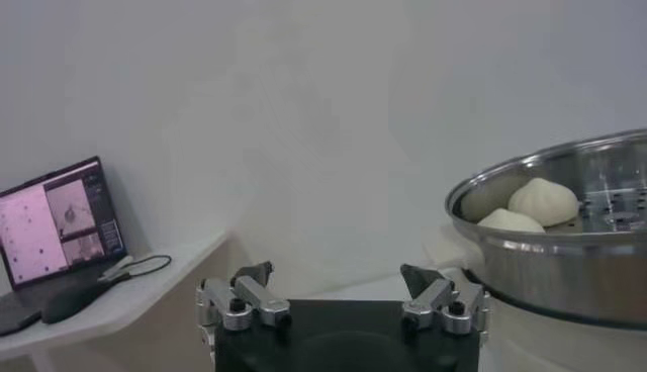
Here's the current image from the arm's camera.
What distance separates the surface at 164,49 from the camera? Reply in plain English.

719 mm.

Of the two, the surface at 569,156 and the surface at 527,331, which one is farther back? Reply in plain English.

Farther: the surface at 569,156

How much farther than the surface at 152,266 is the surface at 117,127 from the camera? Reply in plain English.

Around 116 mm deeper.

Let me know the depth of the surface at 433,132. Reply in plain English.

Roughly 671 mm from the viewpoint.

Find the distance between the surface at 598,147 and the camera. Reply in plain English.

420 mm from the camera.

